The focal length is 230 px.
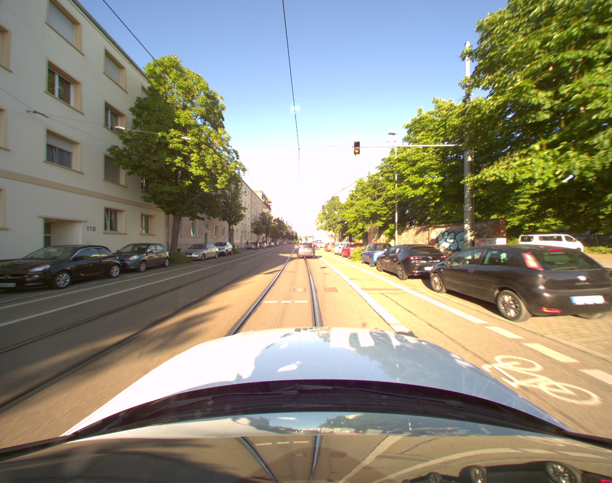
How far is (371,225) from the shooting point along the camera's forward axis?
21.3 meters

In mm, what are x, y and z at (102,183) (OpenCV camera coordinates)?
(-12330, -3312, 13607)

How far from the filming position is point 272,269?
41.4 ft

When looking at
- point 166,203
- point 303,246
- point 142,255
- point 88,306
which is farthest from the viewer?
point 303,246

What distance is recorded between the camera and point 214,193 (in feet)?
56.7

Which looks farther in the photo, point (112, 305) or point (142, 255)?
point (142, 255)

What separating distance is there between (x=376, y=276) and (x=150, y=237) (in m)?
17.5

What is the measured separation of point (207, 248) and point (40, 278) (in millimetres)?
13219

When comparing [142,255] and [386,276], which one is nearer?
[386,276]

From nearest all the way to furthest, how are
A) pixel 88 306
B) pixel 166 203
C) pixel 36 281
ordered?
pixel 88 306 → pixel 36 281 → pixel 166 203

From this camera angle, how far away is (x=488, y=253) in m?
5.29

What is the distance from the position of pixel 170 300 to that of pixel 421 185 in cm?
1381

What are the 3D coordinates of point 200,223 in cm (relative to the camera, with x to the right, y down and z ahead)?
(-1316, -196, 2731)

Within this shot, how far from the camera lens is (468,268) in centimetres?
564

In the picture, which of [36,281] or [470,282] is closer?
[470,282]

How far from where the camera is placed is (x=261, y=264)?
15541 millimetres

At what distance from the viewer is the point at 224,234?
120 ft

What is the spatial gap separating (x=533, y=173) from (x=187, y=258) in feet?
61.5

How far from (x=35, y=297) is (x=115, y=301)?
3.09 metres

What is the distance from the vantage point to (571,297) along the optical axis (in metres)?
4.05

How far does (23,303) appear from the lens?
593 centimetres

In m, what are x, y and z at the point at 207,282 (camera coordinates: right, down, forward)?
(-3.86, 1.57, 8.64)

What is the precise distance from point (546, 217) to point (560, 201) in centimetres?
81
